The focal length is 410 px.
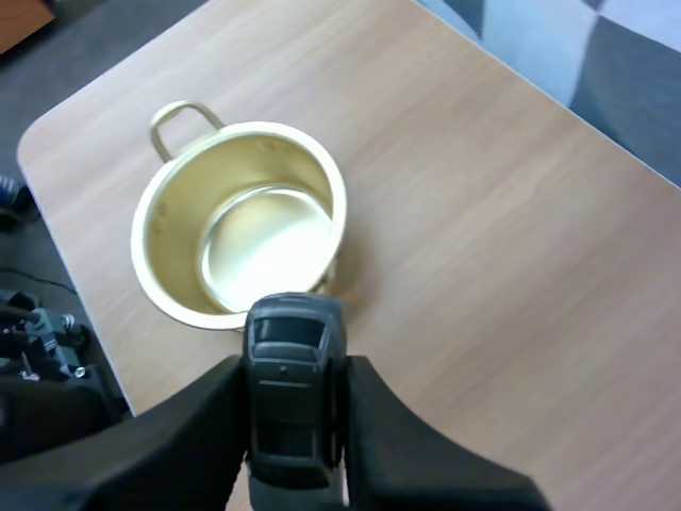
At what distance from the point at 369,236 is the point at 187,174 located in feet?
0.498

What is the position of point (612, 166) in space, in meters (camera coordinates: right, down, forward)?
(0.206, -0.071, 0.312)

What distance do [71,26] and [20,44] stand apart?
0.213 metres

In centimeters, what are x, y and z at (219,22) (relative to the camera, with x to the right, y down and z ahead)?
(-13.5, -26.0, 44.8)

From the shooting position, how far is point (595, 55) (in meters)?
0.328

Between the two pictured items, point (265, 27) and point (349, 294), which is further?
point (265, 27)

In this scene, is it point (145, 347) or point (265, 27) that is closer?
point (145, 347)

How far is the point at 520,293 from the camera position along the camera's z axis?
30.0cm

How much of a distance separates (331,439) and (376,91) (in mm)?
340

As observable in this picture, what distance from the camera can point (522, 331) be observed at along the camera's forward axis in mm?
292

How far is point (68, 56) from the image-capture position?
1.451 metres

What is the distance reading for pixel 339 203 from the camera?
10.71 inches

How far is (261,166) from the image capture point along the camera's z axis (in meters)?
0.333

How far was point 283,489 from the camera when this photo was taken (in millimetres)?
105

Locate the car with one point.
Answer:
(288, 426)

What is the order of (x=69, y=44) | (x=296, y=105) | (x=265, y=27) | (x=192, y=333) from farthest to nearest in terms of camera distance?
(x=69, y=44)
(x=265, y=27)
(x=296, y=105)
(x=192, y=333)

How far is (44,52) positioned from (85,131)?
1.452 meters

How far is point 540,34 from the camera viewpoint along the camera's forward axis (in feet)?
1.199
